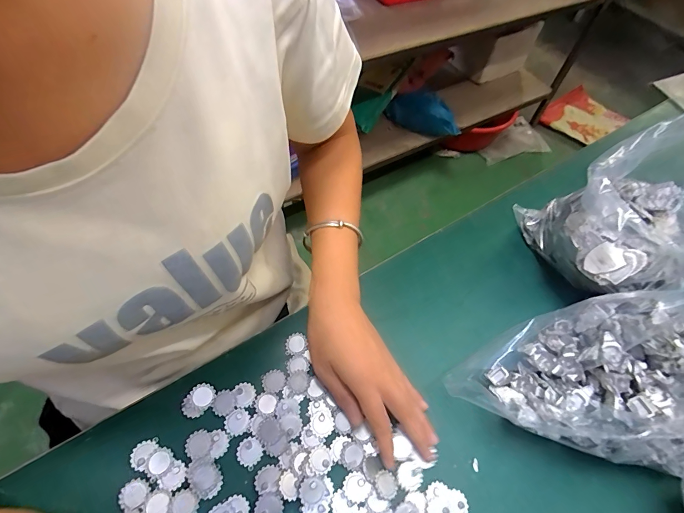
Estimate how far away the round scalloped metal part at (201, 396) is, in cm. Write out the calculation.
Edges: (209, 384), (196, 406)
Actual span ≈ 2.2 cm
Span in pixels = sqrt((209 - 196)^2 + (406 - 384)^2) = 26 px
Focal length ≈ 350 px
Distance from the camera = focal length * actual span / span in pixels = 350 * 2.2 / 26 = 29.6 cm
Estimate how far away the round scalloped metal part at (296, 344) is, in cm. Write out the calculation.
Edges: (295, 333), (295, 355)
Actual span ≈ 2.1 cm
Span in pixels = 355 - 333 = 22 px
Distance from the camera = focal length * actual span / span in pixels = 350 * 2.1 / 22 = 33.4 cm
